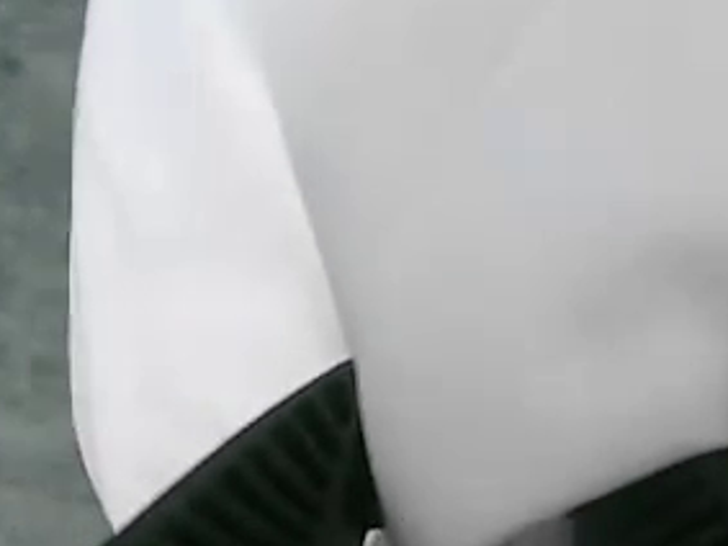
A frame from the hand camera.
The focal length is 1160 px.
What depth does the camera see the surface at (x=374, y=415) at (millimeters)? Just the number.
125
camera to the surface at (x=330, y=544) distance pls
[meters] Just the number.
0.104
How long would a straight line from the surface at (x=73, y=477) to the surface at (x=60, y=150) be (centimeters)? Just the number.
6.4
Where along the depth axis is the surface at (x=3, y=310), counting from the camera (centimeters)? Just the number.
23.4
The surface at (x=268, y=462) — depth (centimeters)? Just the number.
11.1
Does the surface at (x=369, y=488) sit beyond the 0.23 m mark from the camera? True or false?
false
